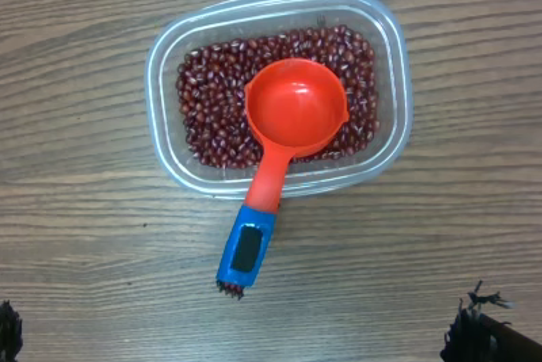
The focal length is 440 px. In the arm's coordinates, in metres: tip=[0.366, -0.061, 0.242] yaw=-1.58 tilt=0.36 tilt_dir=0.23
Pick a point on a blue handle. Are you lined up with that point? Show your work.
Blue handle: at (245, 250)
Spot straight below the gripper: (264, 205)
Offset right in the picture: about -0.011 m
Offset up in the picture: about -0.025 m
Picture right, in the arm's axes = (cos(yaw), sin(yaw)) = (cos(-1.58), sin(-1.58)) = (-0.009, -1.000)
Picture up, in the arm's axes = (-sin(yaw), cos(yaw)) = (1.000, -0.009)
Move = offset right * picture right + offset up * picture up = -0.011 * (-0.009, -1.000) + (-0.025) * (1.000, -0.009) = (-0.025, 0.011) m
Goal = tip + move = (0.366, -0.061) + (-0.025, 0.011) = (0.341, -0.050) m
Length of the move = sqrt((-0.025)^2 + 0.011^2) = 0.027 m
Lined up (within 0.02 m)? 0.027 >= 0.02, so no
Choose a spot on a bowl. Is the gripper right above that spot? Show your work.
Bowl: at (266, 14)
Spot straight below the gripper: (264, 205)
Offset right in the picture: about 0.000 m
Offset up in the picture: about 0.115 m
Picture right, in the arm's axes = (cos(yaw), sin(yaw)) = (cos(-1.58), sin(-1.58)) = (-0.009, -1.000)
Picture up, in the arm's axes = (-sin(yaw), cos(yaw)) = (1.000, -0.009)
Move = offset right * picture right + offset up * picture up = 0.000 * (-0.009, -1.000) + 0.115 * (1.000, -0.009) = (0.115, -0.001) m
Goal = tip + move = (0.366, -0.061) + (0.115, -0.001) = (0.481, -0.062) m
Length of the move = sqrt(0.115^2 + (-0.001)^2) = 0.115 m
Lined up (within 0.02 m)? 0.115 >= 0.02, so no
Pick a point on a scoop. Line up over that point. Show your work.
Scoop: at (297, 96)
Spot straight below the gripper: (264, 205)
Offset right in the picture: about 0.019 m
Offset up in the picture: about 0.066 m
Picture right, in the arm's axes = (cos(yaw), sin(yaw)) = (cos(-1.58), sin(-1.58)) = (-0.009, -1.000)
Picture up, in the arm's axes = (-sin(yaw), cos(yaw)) = (1.000, -0.009)
Move = offset right * picture right + offset up * picture up = 0.019 * (-0.009, -1.000) + 0.066 * (1.000, -0.009) = (0.066, -0.020) m
Goal = tip + move = (0.366, -0.061) + (0.066, -0.020) = (0.432, -0.081) m
Length of the move = sqrt(0.066^2 + (-0.020)^2) = 0.069 m
Lined up before the move (within 0.02 m)? 0.069 >= 0.02, so no
